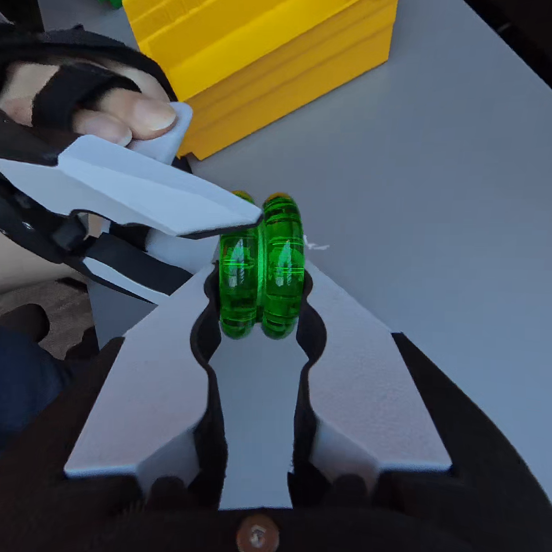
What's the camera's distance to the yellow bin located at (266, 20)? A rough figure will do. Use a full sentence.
Relative to the camera, the yellow bin located at (266, 20) sits at a depth of 53 cm.
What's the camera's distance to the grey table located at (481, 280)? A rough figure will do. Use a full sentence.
Relative to the camera, the grey table located at (481, 280) sits at a depth of 34 cm.
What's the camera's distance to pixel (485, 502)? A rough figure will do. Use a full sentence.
Relative to the camera, pixel (485, 502) sits at a depth of 6 cm.
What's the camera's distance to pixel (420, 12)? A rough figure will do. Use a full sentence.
Relative to the camera, pixel (420, 12) sits at a depth of 46 cm.
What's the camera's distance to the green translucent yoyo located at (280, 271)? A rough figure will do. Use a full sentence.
Relative to the camera, the green translucent yoyo located at (280, 271) sits at a depth of 11 cm.
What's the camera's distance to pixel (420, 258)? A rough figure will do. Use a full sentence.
Relative to the camera, pixel (420, 258) sits at a depth of 36 cm.
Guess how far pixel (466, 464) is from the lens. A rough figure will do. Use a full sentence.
The distance from the camera to pixel (466, 464) comes out to 6 cm.
